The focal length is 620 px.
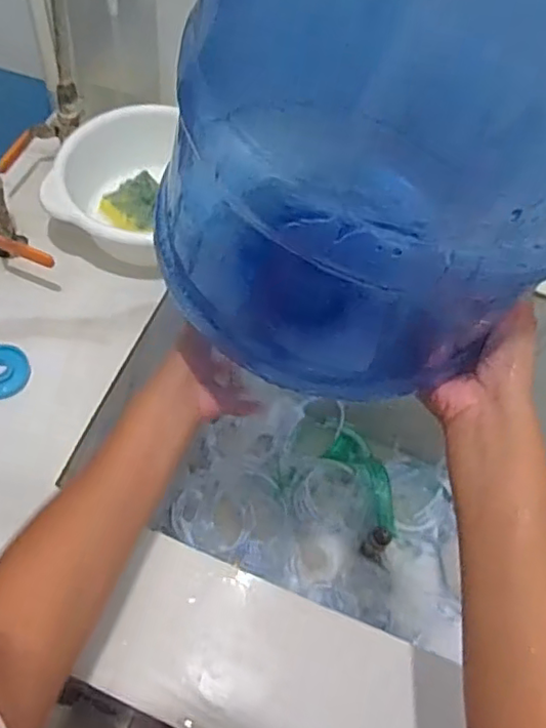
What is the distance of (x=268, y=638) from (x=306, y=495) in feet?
1.54

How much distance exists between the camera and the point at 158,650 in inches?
19.73

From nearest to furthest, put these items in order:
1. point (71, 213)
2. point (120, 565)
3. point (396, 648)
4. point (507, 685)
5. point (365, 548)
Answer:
1. point (507, 685)
2. point (120, 565)
3. point (396, 648)
4. point (71, 213)
5. point (365, 548)

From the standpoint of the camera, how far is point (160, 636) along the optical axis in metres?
0.51

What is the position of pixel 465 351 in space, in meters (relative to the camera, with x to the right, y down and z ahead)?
(0.125, -0.008, 0.437)

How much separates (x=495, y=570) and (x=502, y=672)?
2.12 inches

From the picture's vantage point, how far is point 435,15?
301mm

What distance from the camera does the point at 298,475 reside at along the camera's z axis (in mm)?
1000

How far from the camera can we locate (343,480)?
1018 millimetres

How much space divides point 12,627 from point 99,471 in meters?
0.12

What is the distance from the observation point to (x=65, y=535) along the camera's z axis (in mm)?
388

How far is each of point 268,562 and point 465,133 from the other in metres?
0.73

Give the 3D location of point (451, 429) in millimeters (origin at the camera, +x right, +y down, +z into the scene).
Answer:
(115, 44, 436)

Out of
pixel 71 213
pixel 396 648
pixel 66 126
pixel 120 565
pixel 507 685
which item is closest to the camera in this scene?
pixel 507 685

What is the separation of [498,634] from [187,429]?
0.24 metres

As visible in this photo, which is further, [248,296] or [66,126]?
[66,126]

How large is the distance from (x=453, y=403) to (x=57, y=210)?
40.7cm

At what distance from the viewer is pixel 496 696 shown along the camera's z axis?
365mm

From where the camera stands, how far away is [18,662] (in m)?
0.32

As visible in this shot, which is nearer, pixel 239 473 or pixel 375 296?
pixel 375 296

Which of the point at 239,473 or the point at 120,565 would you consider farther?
the point at 239,473

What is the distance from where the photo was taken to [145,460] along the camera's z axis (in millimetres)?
437

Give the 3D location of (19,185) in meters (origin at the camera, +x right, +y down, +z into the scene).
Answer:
(-0.313, -0.219, 0.734)
